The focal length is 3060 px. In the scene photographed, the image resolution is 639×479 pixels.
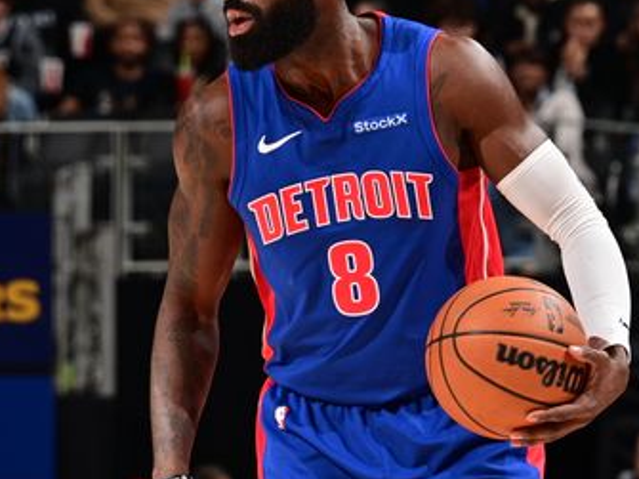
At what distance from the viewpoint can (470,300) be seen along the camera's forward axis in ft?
23.3

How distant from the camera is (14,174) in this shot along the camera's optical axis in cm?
1701

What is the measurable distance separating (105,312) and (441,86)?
939cm

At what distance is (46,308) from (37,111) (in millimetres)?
2949

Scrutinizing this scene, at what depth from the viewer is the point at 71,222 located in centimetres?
1661

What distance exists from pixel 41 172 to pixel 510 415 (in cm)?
1035

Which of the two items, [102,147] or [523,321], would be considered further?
[102,147]

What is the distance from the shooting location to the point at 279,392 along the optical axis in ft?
24.8

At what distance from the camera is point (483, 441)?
288 inches

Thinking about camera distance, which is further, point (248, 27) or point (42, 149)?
point (42, 149)

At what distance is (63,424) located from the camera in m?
16.3

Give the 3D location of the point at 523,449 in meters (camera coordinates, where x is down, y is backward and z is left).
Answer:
(0.51, -7.41, -0.49)

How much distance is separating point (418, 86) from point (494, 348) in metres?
0.78

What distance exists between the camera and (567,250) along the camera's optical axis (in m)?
7.33

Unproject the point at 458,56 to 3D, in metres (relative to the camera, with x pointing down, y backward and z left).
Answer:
(-0.44, -7.42, -0.34)

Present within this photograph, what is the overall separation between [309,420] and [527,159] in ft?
2.72

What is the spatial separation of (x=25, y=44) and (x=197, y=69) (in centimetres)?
123

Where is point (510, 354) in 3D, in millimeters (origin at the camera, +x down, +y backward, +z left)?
(259, -6927, -432)

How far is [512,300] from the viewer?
7022mm

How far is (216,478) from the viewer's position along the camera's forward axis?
15.2m
